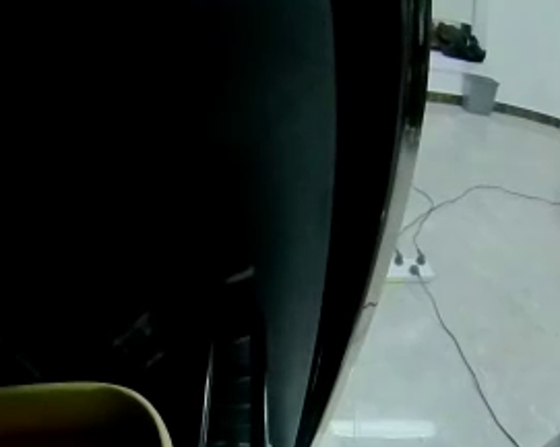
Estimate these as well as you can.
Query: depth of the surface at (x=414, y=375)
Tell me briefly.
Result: Approximately 883 mm.
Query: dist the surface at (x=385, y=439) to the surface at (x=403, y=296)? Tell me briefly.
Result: Just about 542 mm.
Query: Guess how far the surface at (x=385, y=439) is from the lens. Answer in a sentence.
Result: It's about 722 mm away.
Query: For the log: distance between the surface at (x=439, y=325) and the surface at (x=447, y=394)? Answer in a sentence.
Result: My estimate is 255 mm.
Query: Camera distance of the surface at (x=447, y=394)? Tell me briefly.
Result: Approximately 826 mm.
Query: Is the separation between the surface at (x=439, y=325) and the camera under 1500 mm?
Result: Yes
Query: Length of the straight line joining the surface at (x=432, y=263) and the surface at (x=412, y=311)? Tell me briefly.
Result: ~286 mm
